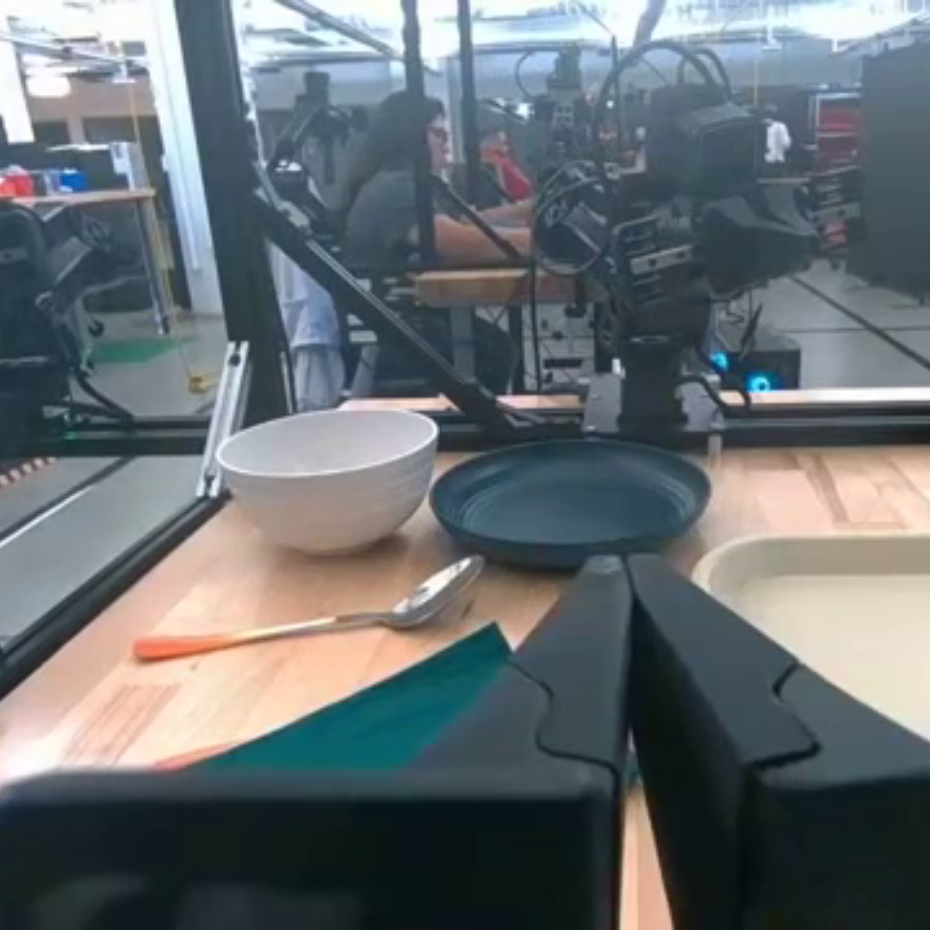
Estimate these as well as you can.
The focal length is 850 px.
**is the white bowl at (295, 486) left of the jaws
(yes/no)**
yes

**Camera distance of the spoon at (435, 603)? In mm, please.**
471

**For the spoon at (435, 603), what's the left/right correction for the gripper? In mm, please.**
left 78

**how far ahead of the gripper tips is the white bowl at (295, 486) along its axis
In mm, please.**
379

